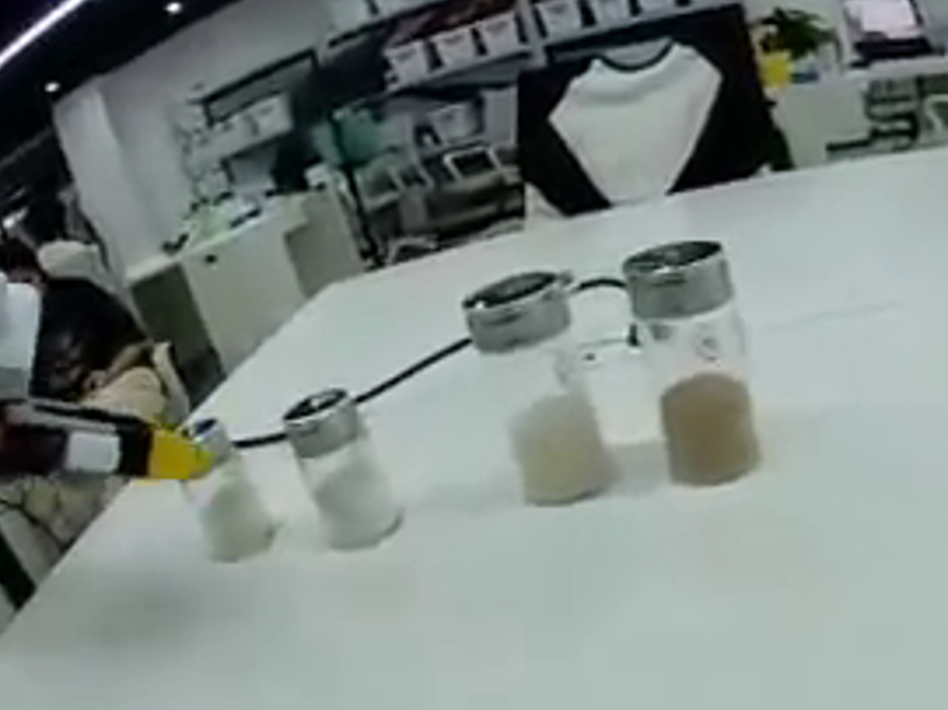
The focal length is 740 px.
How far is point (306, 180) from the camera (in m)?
5.06
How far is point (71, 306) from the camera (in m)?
1.93
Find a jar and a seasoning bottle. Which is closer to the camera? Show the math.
Jar: at (676, 285), depth ~ 35.2 cm
Seasoning bottle: at (327, 435), depth ~ 40.4 cm
Compare the depths: 35.2 < 40.4
Closer to the camera: jar
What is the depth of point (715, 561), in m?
0.34
